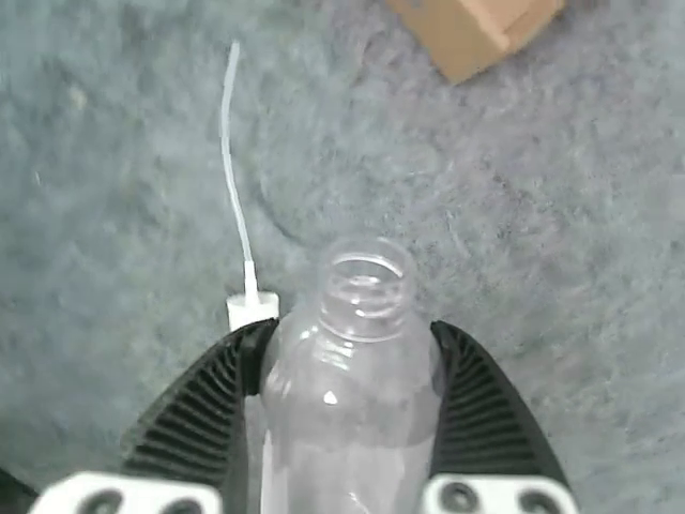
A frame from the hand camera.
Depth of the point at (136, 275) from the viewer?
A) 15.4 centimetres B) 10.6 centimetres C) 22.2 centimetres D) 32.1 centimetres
C)
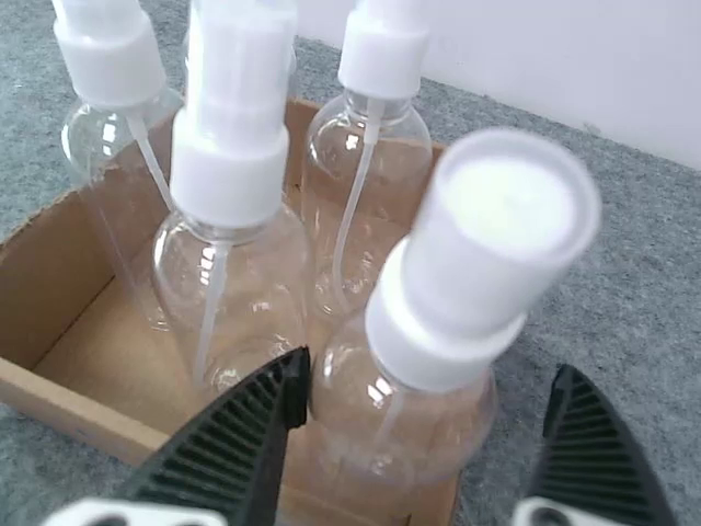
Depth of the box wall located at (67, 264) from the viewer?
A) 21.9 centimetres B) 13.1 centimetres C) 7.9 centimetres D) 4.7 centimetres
A)
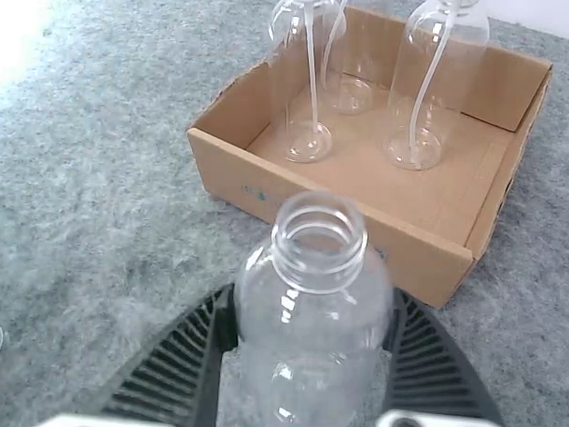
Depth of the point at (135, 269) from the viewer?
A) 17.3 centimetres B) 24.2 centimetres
B)
